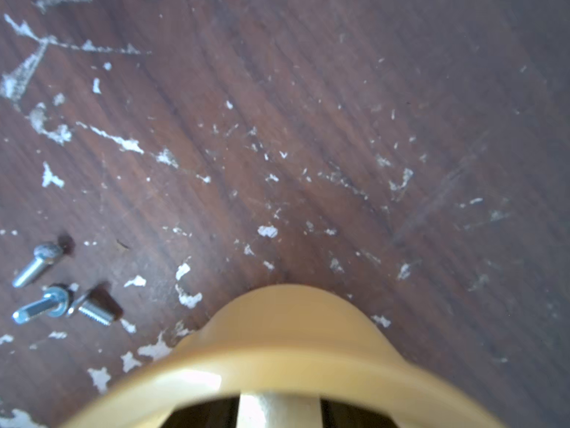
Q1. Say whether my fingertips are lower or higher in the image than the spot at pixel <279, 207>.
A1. lower

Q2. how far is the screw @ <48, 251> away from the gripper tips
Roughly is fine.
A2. 99 mm

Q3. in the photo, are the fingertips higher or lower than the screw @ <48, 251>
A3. lower

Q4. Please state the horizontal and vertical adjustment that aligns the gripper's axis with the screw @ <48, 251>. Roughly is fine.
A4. left 94 mm and up 26 mm

